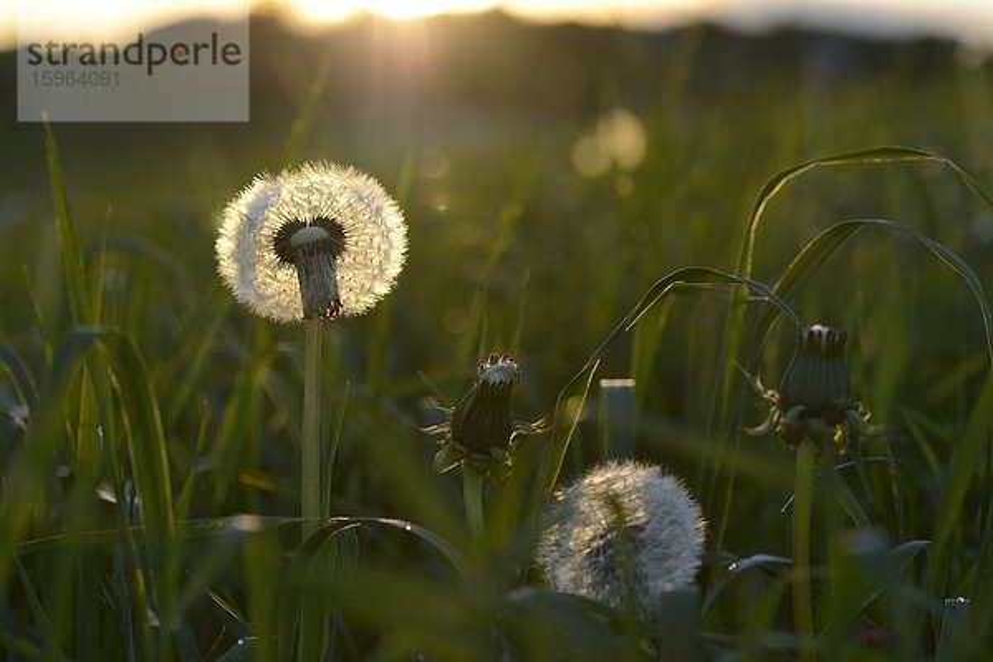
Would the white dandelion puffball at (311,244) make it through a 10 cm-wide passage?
yes
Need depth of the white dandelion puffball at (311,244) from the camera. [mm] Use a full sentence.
The distance between the lens and the white dandelion puffball at (311,244) is 479 mm.
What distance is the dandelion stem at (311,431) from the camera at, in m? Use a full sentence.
Seen from the camera, the dandelion stem at (311,431) lies at a depth of 0.463 m.
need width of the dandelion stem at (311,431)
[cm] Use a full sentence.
A grasp on the dandelion stem at (311,431) requires a jaw opening of about 0.4 cm.
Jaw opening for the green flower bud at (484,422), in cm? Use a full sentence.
Width-wise, the green flower bud at (484,422) comes in at 2.4 cm.
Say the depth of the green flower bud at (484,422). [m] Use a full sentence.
The distance between the lens and the green flower bud at (484,422) is 0.465 m.
